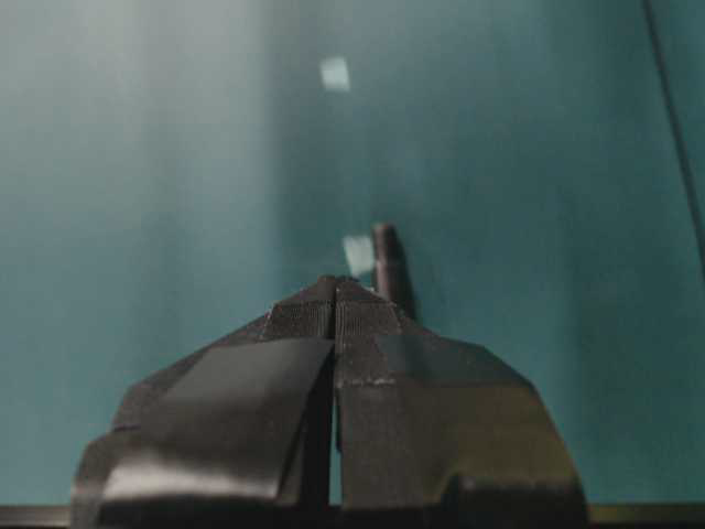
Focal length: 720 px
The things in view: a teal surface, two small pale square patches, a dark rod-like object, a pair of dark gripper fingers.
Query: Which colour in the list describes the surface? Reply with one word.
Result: Teal
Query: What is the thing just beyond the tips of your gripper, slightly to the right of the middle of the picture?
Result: It is a short, dark, rod-like object.
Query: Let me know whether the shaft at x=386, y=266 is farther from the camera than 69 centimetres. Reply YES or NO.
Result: NO.
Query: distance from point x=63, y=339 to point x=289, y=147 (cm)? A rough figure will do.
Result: 13 centimetres.
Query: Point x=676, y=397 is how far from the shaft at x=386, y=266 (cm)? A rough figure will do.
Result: 13 centimetres.
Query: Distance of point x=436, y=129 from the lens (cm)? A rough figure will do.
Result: 33 centimetres.
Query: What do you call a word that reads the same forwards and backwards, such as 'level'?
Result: A word that reads the same in both directions is called a palindrome.
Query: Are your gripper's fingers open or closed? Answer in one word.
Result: Closed
